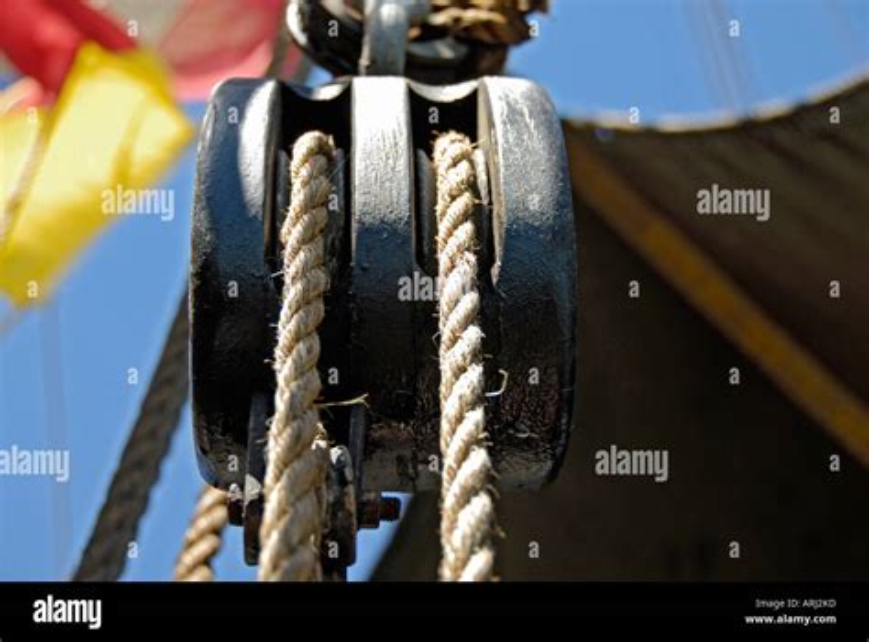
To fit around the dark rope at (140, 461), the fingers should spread 2.4 cm.
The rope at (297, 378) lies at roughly 83.8 cm from the camera.
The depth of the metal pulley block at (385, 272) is 90.6 cm.
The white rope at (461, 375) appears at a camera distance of 85.0 cm.
